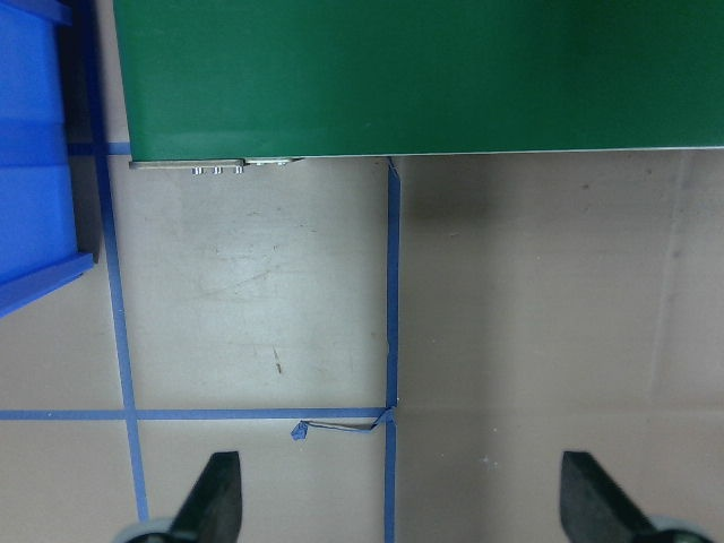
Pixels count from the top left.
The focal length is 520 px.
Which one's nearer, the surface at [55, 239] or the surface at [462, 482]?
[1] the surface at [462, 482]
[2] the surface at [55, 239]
2

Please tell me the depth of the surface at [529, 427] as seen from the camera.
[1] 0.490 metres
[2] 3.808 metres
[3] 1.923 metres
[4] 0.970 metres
1

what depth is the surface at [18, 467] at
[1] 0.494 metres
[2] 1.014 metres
1

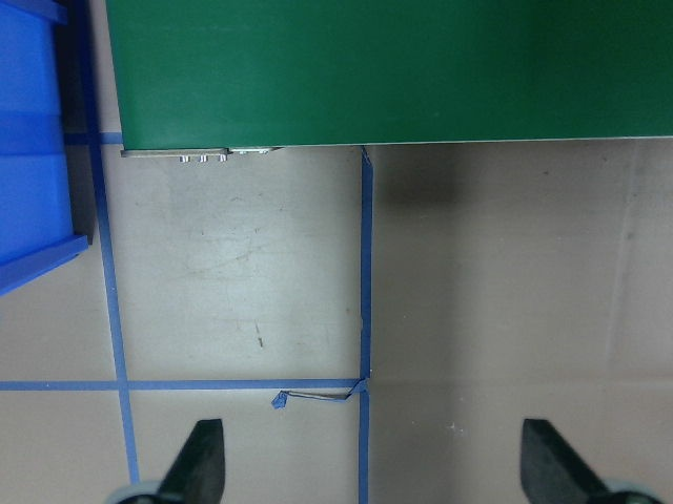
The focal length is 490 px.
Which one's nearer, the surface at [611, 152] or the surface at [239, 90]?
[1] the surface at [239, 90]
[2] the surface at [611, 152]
1

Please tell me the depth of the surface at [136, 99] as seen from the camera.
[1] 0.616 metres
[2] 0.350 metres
2

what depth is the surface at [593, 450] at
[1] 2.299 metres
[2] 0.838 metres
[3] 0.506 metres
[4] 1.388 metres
3

